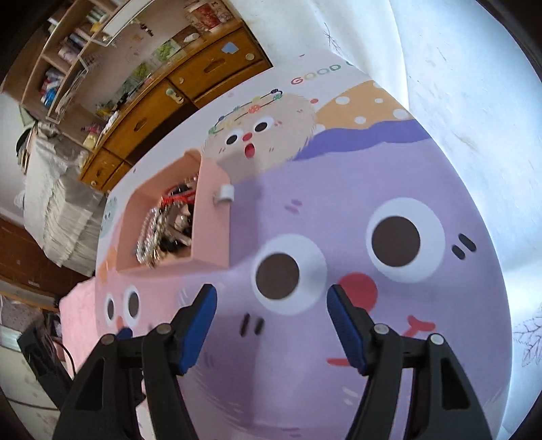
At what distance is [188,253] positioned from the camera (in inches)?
8.80

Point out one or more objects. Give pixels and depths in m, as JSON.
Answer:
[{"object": "box", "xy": [210, 230], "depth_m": 0.182}, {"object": "small white knob", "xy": [225, 194], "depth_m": 0.186}]

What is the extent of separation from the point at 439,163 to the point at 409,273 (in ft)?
0.35

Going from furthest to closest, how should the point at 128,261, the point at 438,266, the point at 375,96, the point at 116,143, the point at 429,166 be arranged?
the point at 116,143
the point at 128,261
the point at 375,96
the point at 429,166
the point at 438,266

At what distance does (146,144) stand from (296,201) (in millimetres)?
960

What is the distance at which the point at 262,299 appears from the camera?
0.17m

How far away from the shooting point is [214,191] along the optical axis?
0.20 metres

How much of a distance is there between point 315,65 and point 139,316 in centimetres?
47.5

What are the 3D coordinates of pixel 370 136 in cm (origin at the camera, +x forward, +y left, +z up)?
(17.2, -9.7, 9.5)

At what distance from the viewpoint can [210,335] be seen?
0.599 ft

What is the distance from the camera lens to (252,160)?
8.97 inches

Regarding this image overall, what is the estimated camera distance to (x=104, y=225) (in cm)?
41.5

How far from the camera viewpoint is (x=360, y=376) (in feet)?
0.38

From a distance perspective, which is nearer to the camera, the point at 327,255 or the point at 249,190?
the point at 327,255

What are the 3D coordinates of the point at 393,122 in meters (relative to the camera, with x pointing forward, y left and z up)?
(0.165, -0.126, 0.115)

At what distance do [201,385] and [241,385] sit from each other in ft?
0.18

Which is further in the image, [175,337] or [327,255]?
[327,255]

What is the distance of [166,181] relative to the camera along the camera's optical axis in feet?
0.83
